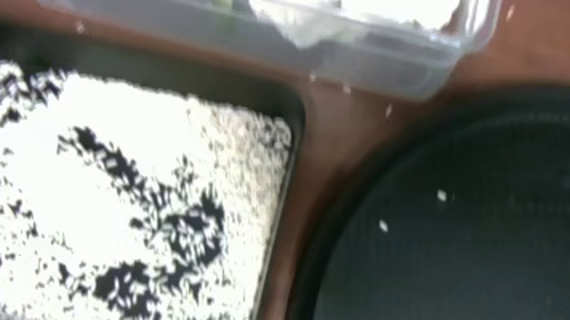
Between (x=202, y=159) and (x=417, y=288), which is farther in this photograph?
(x=202, y=159)

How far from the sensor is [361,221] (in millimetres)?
334

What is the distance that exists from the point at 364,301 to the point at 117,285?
14.9cm

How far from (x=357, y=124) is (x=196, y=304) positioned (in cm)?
15.7

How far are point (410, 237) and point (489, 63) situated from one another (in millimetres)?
148

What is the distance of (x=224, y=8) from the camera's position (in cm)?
30.5

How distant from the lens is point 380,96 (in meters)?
0.365

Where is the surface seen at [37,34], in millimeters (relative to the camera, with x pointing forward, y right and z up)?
(356, -152, 78)

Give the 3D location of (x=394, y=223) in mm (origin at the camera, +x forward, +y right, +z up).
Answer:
(333, 72, -41)

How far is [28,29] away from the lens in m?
0.354

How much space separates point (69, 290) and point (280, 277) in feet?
0.407

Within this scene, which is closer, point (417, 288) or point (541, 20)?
point (417, 288)

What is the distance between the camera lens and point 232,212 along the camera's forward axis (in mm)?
342

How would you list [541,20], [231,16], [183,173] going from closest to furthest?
[231,16], [183,173], [541,20]

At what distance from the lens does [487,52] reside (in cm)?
37.3

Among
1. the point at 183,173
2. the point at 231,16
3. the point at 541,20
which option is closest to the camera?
the point at 231,16

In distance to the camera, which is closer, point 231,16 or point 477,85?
point 231,16

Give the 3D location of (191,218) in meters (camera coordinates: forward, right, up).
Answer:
(0.342, -0.057, -0.037)

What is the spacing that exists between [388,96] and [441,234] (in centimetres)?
10.4

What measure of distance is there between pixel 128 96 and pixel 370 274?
7.81 inches

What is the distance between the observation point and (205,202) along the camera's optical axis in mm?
344

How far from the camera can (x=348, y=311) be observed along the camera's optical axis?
31.8 cm

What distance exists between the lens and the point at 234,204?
0.343 meters
